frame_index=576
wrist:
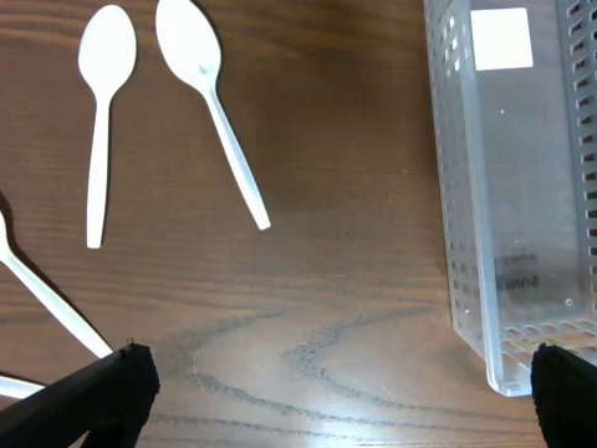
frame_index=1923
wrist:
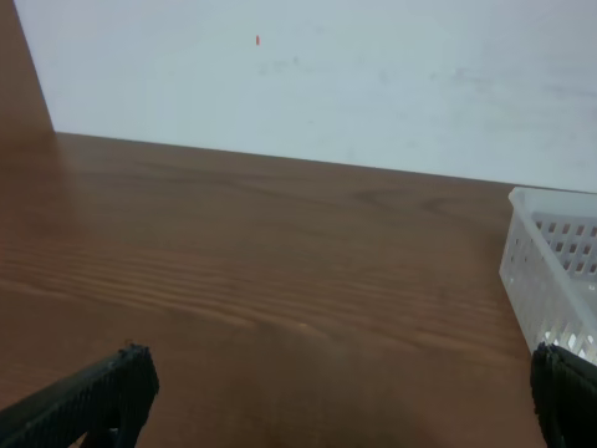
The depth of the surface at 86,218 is 474 millimetres.
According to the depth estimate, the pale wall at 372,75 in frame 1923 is 546 millimetres from the camera.
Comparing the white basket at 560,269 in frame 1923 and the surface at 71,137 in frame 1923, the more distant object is the surface at 71,137 in frame 1923.
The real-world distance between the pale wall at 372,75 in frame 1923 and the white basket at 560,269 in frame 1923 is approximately 378 millimetres.
